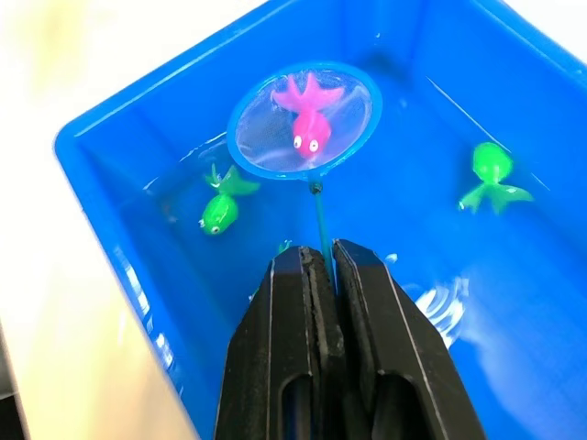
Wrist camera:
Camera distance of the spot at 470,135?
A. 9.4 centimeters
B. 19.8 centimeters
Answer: B. 19.8 centimeters
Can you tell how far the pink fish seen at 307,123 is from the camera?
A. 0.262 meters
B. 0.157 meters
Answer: B. 0.157 meters
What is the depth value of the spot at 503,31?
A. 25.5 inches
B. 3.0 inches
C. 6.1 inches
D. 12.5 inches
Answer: C. 6.1 inches
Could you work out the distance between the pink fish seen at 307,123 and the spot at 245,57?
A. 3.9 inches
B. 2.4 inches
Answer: B. 2.4 inches
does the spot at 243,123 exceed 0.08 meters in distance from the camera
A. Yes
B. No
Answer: A. Yes
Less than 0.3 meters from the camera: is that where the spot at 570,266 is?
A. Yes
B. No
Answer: A. Yes
